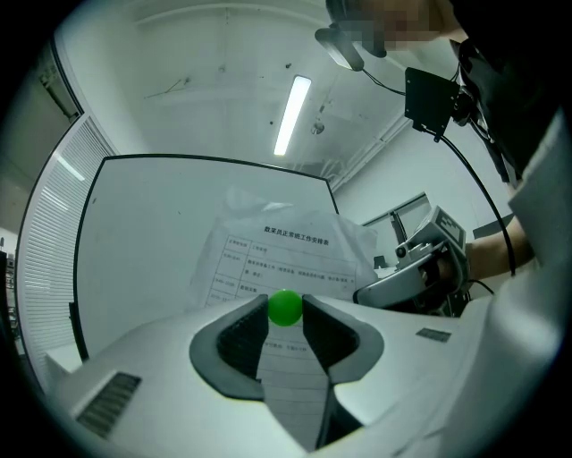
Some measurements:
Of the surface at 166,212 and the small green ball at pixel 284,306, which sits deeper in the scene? The surface at 166,212.
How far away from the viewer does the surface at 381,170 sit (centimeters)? 236.0 centimeters.
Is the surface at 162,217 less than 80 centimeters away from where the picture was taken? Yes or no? Yes.
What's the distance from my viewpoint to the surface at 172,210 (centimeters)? 35.5 centimeters.
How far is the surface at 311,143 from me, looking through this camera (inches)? 98.8 inches.
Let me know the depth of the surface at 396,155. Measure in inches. 78.6 inches.
